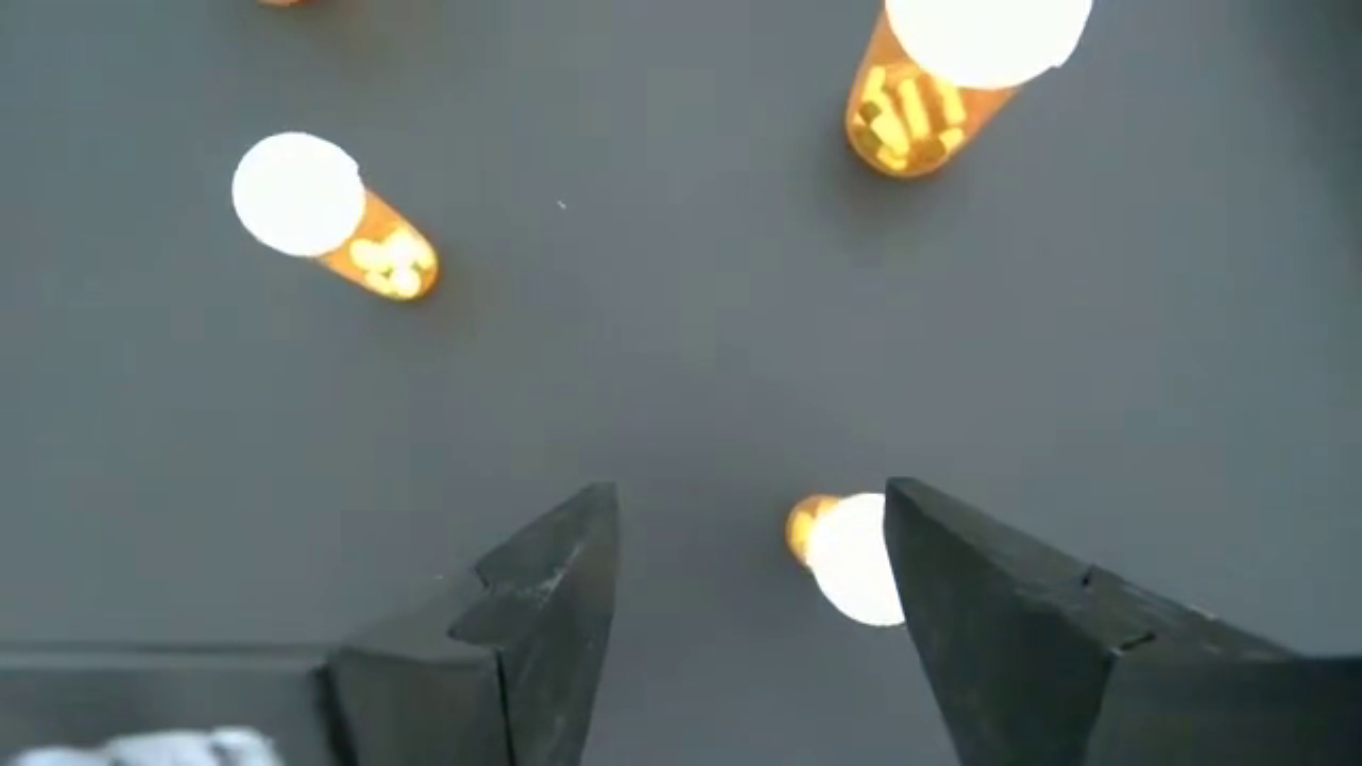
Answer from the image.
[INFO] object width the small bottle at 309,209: 2 cm
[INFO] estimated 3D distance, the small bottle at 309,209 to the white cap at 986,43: 15 cm
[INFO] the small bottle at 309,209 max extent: 6 cm
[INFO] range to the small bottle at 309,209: 15 cm
